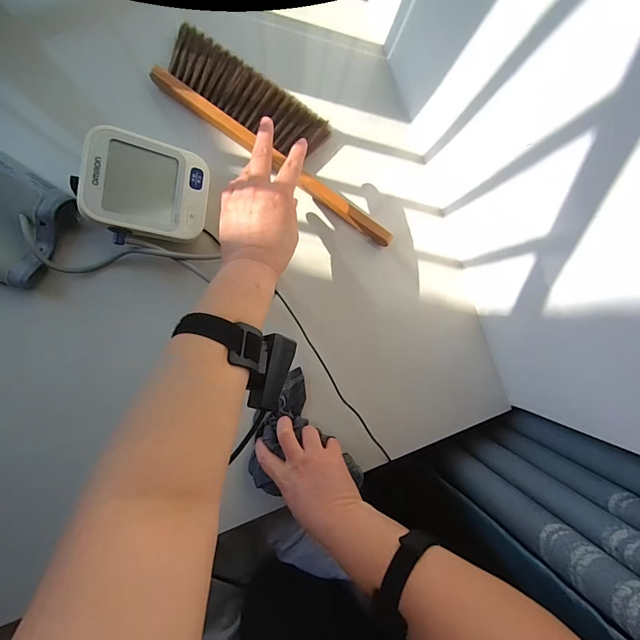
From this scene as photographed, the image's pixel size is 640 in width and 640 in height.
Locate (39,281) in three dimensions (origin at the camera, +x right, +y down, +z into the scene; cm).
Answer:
(-34.6, -4.7, 45.5)

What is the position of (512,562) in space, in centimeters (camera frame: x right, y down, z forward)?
(21.6, 27.3, 41.5)

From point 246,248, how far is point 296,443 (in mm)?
233

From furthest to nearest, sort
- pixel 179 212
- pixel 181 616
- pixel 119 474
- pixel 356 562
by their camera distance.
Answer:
pixel 179 212
pixel 356 562
pixel 119 474
pixel 181 616

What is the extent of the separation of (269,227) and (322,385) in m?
0.238

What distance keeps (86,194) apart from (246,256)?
19.4cm

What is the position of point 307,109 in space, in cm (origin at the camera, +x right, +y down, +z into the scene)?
(-1.6, -27.5, 48.1)

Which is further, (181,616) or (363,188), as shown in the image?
(363,188)

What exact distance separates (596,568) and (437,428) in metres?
0.238

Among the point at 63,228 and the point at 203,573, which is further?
the point at 63,228

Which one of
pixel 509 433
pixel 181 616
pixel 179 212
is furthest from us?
pixel 509 433

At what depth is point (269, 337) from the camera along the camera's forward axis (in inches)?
13.38

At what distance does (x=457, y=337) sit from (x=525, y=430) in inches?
6.27

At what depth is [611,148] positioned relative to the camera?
26.2 centimetres

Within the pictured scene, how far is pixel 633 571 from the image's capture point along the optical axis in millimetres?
297

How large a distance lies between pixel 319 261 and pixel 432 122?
22.3cm

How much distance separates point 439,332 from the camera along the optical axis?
52.4 centimetres

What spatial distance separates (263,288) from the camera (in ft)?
1.080

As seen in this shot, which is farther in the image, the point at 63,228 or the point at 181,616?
the point at 63,228

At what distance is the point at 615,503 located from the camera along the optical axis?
35.8 cm

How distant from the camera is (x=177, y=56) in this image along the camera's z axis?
1.489 feet

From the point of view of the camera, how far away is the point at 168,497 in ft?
0.687

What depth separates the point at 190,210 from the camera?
44.5 cm
